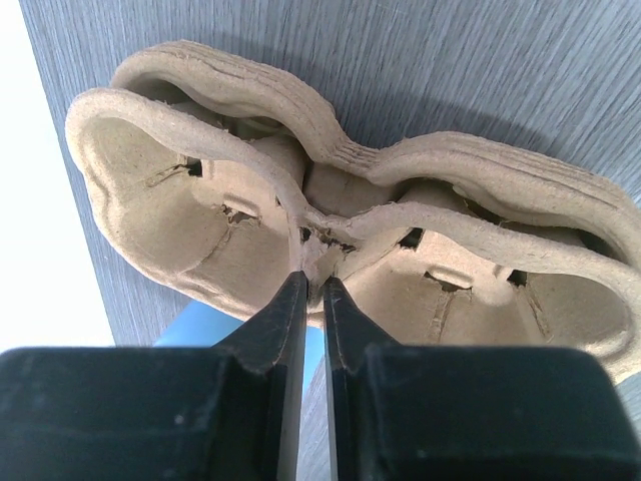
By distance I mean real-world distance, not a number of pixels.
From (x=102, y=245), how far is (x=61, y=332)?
0.17 metres

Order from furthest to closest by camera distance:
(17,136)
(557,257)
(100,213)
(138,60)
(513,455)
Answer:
(17,136) > (100,213) > (138,60) > (557,257) > (513,455)

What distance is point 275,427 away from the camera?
6.1 centimetres

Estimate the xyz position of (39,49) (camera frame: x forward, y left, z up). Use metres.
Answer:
(0.233, 0.170, 0.114)

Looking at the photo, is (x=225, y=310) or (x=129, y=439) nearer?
(x=129, y=439)

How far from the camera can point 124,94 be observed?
131mm

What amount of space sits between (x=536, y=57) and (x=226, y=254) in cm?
15.4

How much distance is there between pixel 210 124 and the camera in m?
0.15

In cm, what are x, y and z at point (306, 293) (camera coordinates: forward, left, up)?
(14.5, 0.6, -2.0)

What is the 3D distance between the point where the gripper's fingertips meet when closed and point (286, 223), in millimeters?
48

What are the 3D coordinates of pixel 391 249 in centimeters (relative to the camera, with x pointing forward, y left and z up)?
(17.2, -3.0, -0.4)

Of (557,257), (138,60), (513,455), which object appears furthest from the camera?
(138,60)

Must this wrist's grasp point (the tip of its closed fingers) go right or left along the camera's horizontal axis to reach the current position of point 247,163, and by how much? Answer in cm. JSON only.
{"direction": "left", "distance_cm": 2.2}

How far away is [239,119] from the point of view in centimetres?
15.0

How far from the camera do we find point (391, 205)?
0.394ft

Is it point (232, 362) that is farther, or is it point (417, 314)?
point (417, 314)

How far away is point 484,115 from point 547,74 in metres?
0.03

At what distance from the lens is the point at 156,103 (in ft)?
0.43

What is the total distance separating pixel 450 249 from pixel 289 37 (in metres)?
0.12

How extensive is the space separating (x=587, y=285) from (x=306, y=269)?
95mm

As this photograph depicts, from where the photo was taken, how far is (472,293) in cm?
17.2

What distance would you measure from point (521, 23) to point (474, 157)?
66 mm

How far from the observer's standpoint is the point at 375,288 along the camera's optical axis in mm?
176

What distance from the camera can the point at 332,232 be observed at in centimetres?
13.8

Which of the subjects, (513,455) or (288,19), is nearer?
(513,455)

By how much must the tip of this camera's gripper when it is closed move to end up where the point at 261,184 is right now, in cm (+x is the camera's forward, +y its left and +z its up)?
(3.2, 2.5, 4.3)

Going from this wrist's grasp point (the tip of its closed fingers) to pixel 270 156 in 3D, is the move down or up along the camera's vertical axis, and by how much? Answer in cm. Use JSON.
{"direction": "up", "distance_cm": 4.7}
